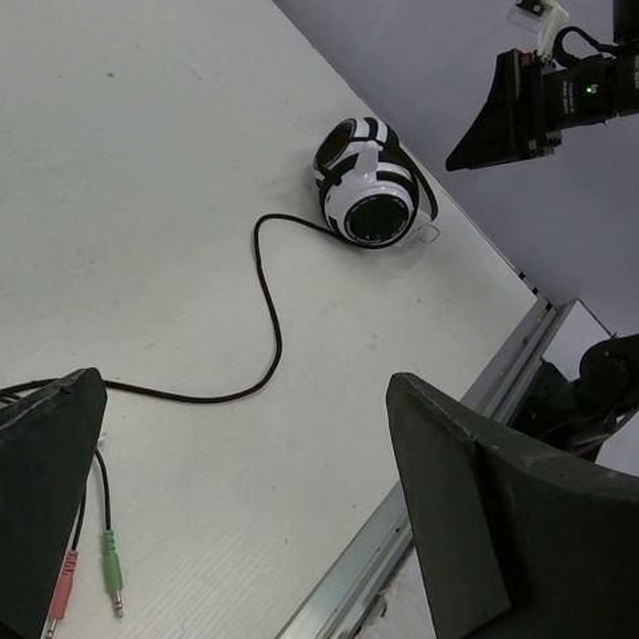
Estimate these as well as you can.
Teleop check — nudging the hand 70 centimeters forward, would it still be short of the headphones? Return a boolean.
false

does the pink plug fall within 30 centimeters of gripper tips
Return a boolean.
true

side-to-side offset of the headphones from fingertips
10.7 centimeters to the right

